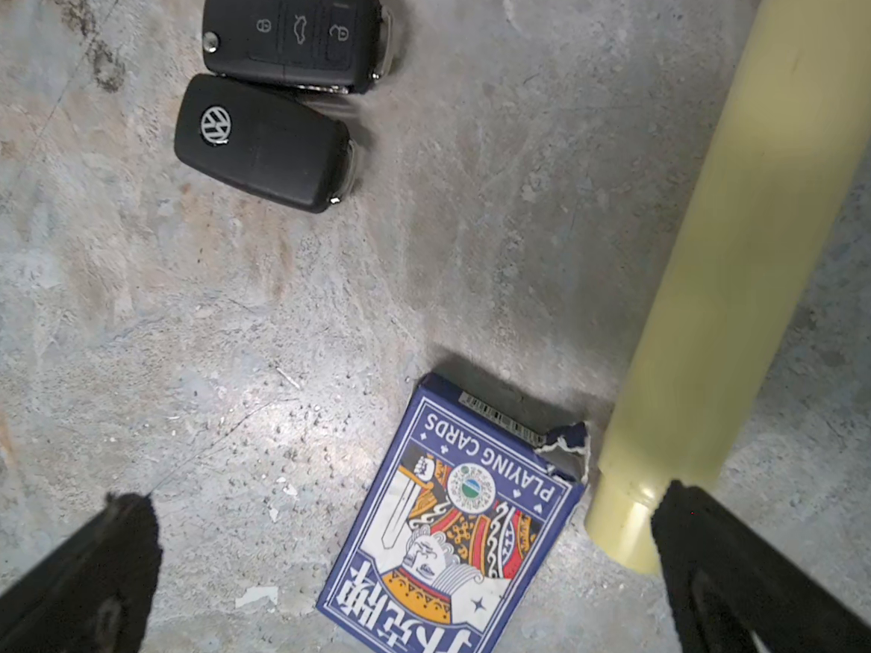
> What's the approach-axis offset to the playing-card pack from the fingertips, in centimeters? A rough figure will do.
Still 5 centimetres.
